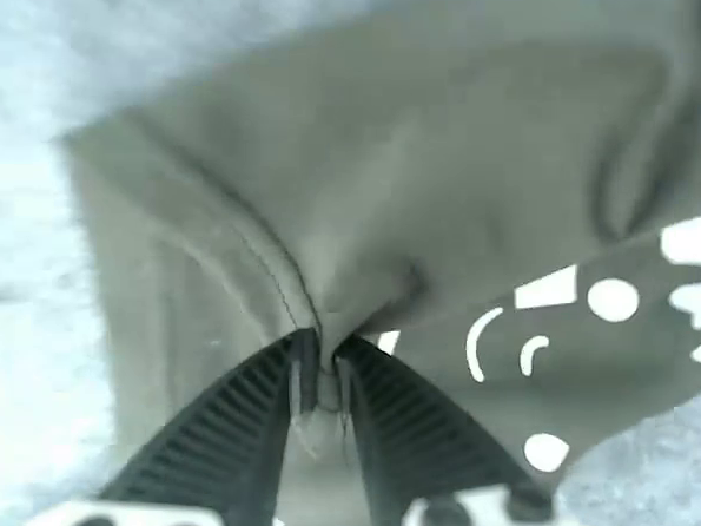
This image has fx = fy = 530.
**Tell me the distance from the camera to the spot at pixel (210, 153). (Unit: inches) Tell me briefly.**
Roughly 5.1 inches from the viewpoint.

**Distance from camera: which is greater, the spot at pixel (277, 116) or the spot at pixel (594, 339)? Answer in a sentence.**
My answer is the spot at pixel (594, 339).

**depth of the spot at pixel (273, 291)
(Unit: inches) Tell me briefly.**
5.6 inches or so.

**Estimate the real-world distance between the spot at pixel (273, 291) and the spot at pixel (210, 153). (Unit: inches) Tell me briefly.**
Roughly 1.5 inches.

**Depth estimate for the spot at pixel (430, 287), please. (Unit: inches) Tell me briefly.**
5.6 inches.

**Please report the distance between the lens and the spot at pixel (299, 514). (Unit: inches) Tell me briefly.**
Approximately 6.8 inches.

